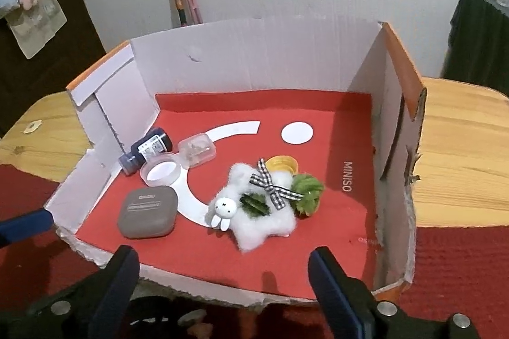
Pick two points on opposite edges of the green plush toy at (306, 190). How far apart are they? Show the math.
True size ≈ 3.0 cm
Edge pixels: (299, 214), (311, 175)
Apparent size = √((311 - 299)² + (214 - 175)²) = 41 px
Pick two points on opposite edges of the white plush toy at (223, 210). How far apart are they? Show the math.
True size ≈ 2.3 cm
Edge pixels: (218, 228), (228, 198)
Apparent size = √((228 - 218)² + (228 - 198)²) = 32 px
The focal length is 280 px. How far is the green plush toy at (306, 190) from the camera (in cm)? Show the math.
Distance from the camera = focal length × true size / apparent size = 280 × 3.0 / 41 = 20.5 cm
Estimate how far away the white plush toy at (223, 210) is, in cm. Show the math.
Distance from the camera = focal length × true size / apparent size = 280 × 2.3 / 32 = 20.1 cm
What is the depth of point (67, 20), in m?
1.16
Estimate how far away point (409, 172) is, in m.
0.15
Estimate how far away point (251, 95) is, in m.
0.30
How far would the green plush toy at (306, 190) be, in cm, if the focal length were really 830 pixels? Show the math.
Distance from the camera = focal length × true size / apparent size = 830 × 3.0 / 41 = 60.7 cm
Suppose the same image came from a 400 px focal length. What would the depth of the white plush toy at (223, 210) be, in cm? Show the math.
Distance from the camera = focal length × true size / apparent size = 400 × 2.3 / 32 = 28.7 cm
